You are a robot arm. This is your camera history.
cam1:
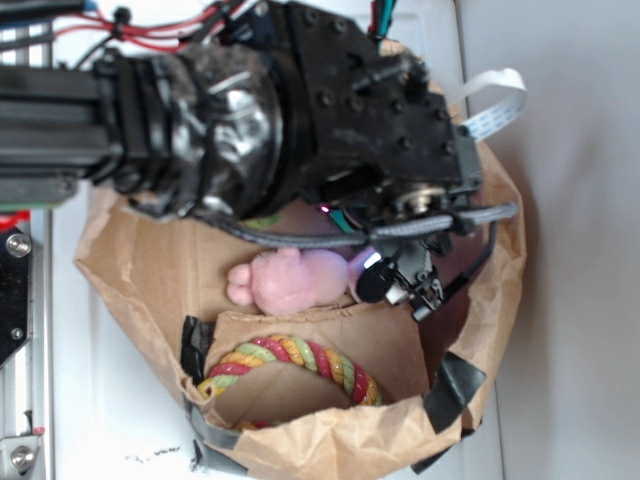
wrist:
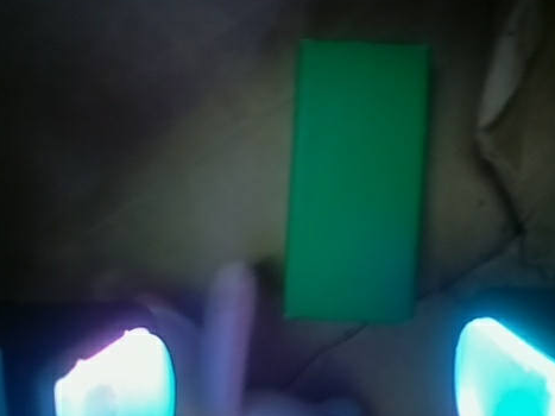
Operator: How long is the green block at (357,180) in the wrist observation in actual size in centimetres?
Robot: 5.5
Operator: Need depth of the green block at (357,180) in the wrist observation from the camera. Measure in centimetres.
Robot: 7.7
